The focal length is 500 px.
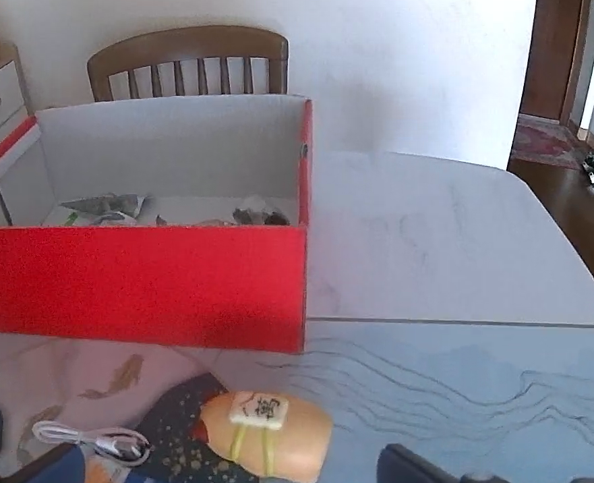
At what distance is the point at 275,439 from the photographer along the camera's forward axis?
0.801 ft

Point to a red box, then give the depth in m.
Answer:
(137, 283), 0.306 m

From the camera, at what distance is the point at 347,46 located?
1.136 m

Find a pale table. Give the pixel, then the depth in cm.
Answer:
(448, 249), 44.8 cm

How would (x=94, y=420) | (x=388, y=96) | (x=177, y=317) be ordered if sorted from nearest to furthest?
1. (x=94, y=420)
2. (x=177, y=317)
3. (x=388, y=96)

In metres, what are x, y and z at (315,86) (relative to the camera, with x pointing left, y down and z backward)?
(-0.053, -0.383, -1.200)

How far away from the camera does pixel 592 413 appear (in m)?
0.306

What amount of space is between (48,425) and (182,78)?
101.5 centimetres

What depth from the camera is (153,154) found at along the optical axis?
1.566 feet

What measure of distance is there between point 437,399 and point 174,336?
0.613ft

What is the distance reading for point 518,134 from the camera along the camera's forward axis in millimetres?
2583

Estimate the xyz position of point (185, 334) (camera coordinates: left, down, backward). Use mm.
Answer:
(77, 64, -337)

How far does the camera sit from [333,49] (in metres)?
1.142

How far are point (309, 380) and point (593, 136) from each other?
2.973m

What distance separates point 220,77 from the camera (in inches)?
45.19

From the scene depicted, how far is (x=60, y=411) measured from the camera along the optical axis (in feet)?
0.966

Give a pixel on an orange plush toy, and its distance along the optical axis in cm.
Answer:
[279,435], 24.5 cm

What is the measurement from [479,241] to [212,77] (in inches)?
34.21

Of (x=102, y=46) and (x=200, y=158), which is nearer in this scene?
(x=200, y=158)

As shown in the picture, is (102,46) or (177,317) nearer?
(177,317)
